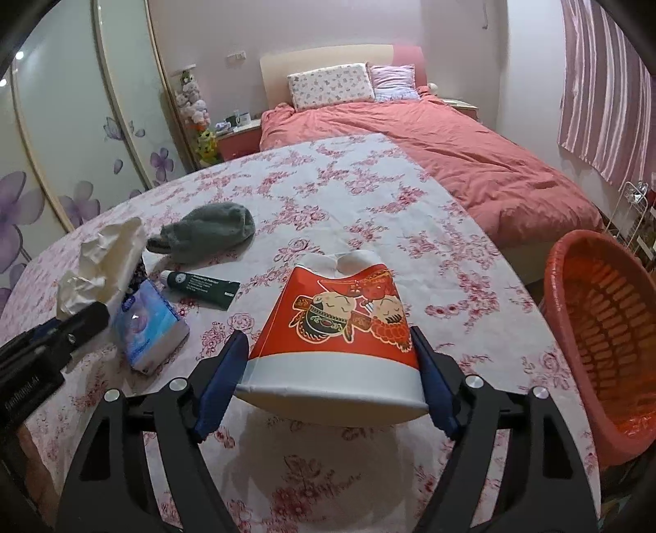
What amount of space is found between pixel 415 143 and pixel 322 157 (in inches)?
34.33

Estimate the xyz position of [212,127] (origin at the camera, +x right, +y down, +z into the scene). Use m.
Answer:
(-1.016, -1.240, 1.825)

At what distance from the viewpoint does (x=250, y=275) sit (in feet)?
0.62

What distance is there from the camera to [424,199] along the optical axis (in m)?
0.23

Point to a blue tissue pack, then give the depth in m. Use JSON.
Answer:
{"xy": [148, 324], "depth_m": 0.140}

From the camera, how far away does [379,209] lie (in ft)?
0.75

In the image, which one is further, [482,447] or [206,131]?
[206,131]

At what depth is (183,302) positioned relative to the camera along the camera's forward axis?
178mm

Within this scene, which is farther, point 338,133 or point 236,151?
point 236,151

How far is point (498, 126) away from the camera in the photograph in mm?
2105

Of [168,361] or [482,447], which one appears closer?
[482,447]

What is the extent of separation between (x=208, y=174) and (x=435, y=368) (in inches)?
16.55

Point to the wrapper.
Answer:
(107, 258)

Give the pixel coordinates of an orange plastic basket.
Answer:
(603,328)

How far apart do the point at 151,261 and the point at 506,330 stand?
321mm

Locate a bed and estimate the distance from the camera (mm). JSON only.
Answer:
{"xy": [472, 164], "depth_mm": 804}

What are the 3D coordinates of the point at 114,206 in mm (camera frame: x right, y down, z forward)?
(-1191, -343, 1006)

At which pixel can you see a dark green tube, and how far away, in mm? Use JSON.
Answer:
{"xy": [201, 283], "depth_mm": 180}

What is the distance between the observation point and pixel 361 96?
1656 mm

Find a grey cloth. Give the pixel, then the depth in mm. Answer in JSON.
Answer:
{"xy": [209, 230], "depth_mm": 202}

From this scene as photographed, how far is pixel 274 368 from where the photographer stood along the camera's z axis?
0.231 feet

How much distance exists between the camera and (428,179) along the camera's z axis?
0.856ft

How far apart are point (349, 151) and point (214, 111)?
84.25 inches
